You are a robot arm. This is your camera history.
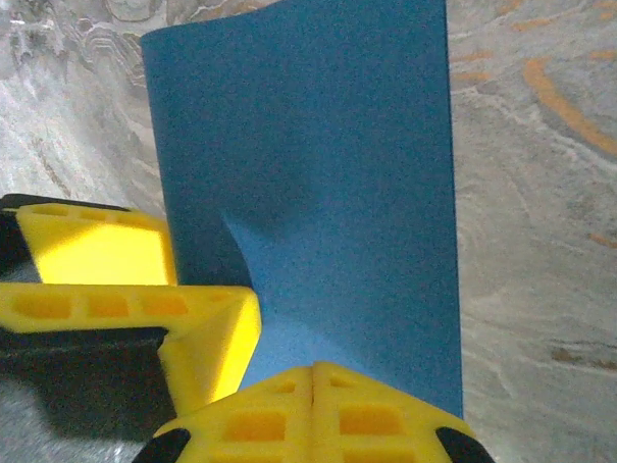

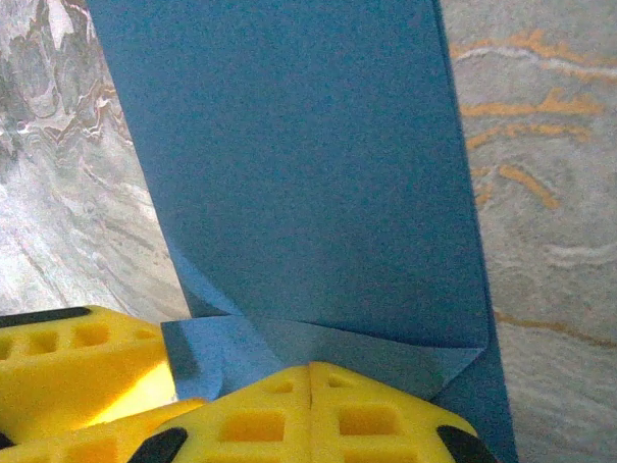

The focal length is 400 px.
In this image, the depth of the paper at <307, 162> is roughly 7.7 centimeters.
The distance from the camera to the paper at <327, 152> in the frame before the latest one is 9.4 centimeters.
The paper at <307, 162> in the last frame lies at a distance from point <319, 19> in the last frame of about 2.4 centimeters.
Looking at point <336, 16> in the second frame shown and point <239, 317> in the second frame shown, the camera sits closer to point <336, 16> in the second frame shown.
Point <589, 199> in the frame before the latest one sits 6.2 centimeters from the camera.
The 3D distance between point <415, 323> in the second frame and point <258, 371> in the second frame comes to 5.6 centimeters.
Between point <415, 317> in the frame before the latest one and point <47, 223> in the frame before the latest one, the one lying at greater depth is point <47, 223> in the frame before the latest one.
